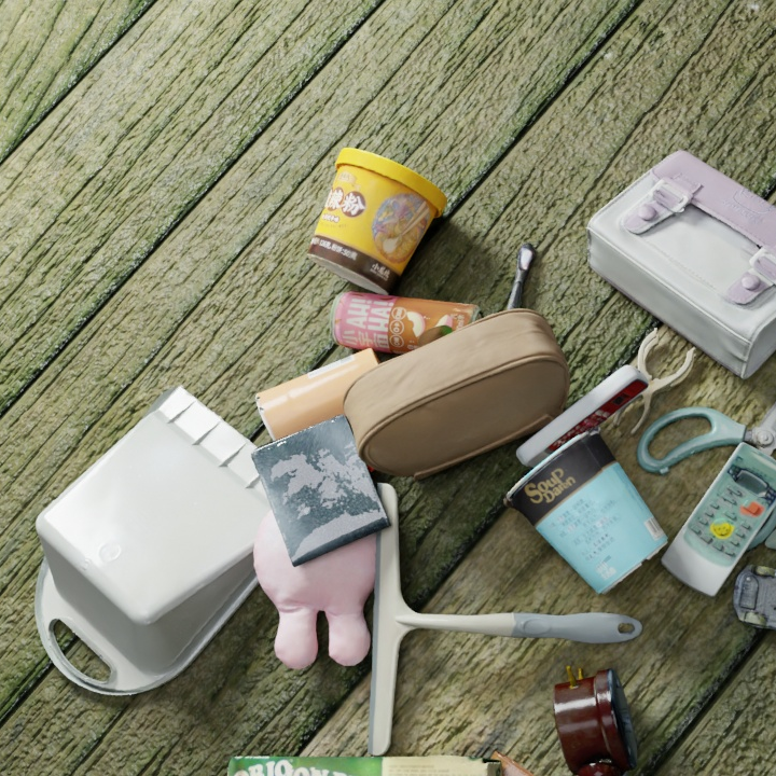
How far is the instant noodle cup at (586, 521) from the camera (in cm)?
87.7
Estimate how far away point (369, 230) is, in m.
0.94
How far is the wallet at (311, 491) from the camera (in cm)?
91.3
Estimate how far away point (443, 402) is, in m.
0.86
